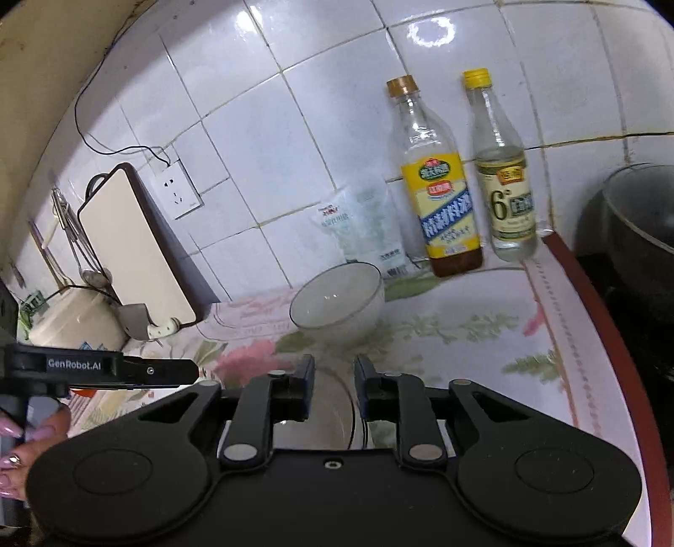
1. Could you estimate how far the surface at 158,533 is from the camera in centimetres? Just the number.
3.2
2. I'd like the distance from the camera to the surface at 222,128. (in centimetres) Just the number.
41.1
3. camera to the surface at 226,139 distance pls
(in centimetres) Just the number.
42.3
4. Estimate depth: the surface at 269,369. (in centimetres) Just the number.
40.2
